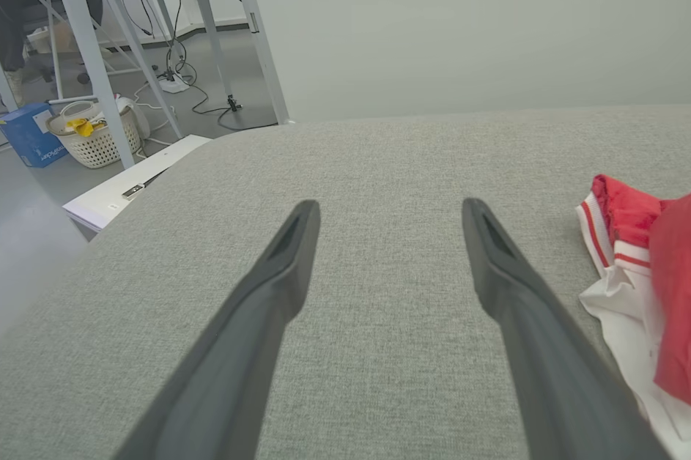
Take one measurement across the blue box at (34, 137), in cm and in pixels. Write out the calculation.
True size ~ 17.9 cm
Edges: (20, 108), (47, 164)
Apparent size = sqrt((47 - 20)**2 + (164 - 108)**2) = 62 px
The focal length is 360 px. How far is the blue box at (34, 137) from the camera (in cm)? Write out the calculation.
Distance from the camera = focal length * true size / apparent size = 360 * 17.9 / 62 = 103.9 cm
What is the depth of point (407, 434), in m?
0.15
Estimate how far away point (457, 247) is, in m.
0.23
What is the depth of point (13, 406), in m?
0.18
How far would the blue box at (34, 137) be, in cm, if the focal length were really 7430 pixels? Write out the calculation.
Distance from the camera = focal length * true size / apparent size = 7430 * 17.9 / 62 = 2145.1 cm
